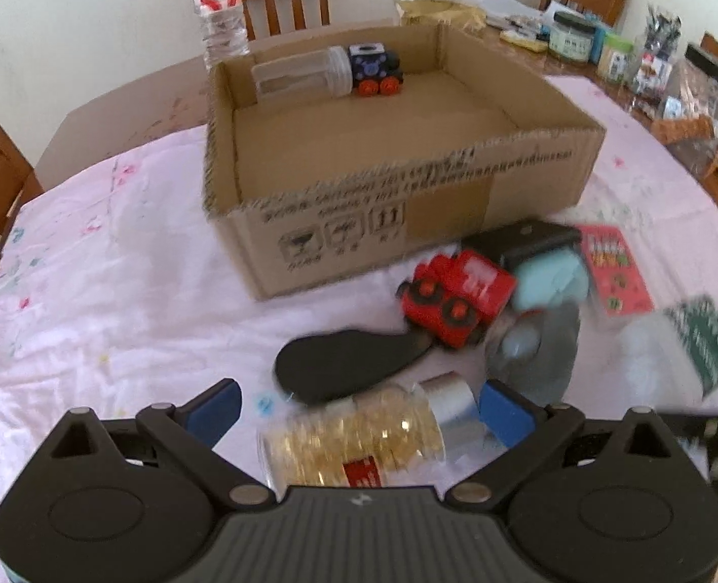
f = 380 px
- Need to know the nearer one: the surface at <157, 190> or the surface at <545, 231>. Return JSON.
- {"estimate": "surface at <545, 231>"}
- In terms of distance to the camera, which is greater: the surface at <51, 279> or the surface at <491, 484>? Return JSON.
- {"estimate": "surface at <51, 279>"}
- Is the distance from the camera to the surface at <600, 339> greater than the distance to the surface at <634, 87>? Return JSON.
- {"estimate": false}
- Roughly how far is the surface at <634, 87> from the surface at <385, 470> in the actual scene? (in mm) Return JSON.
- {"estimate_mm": 624}
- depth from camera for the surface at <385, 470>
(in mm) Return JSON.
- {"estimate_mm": 138}
